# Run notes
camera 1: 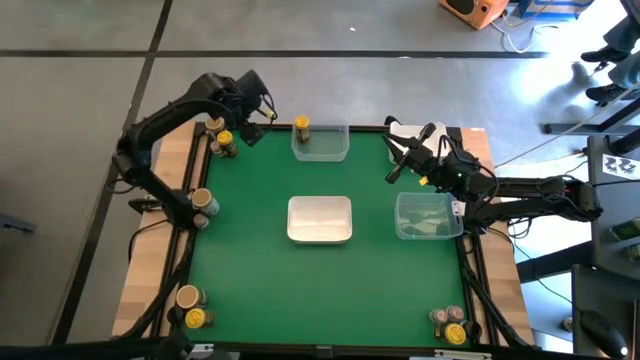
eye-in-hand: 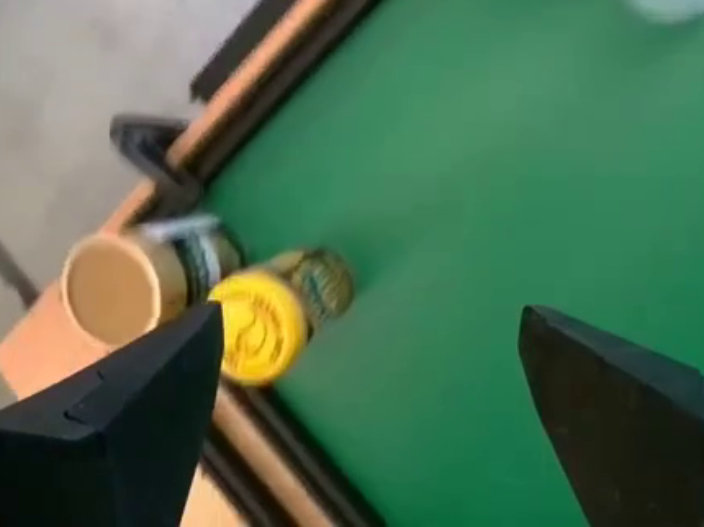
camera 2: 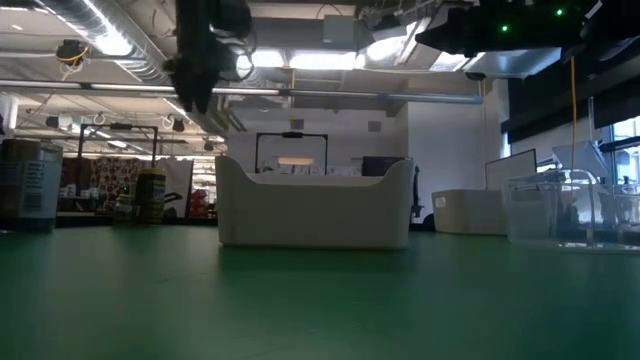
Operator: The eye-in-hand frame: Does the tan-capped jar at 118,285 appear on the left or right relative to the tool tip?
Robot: left
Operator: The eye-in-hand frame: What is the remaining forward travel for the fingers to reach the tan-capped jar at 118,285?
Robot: around 13.0 cm
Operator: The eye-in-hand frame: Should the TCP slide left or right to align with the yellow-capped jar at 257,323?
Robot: left
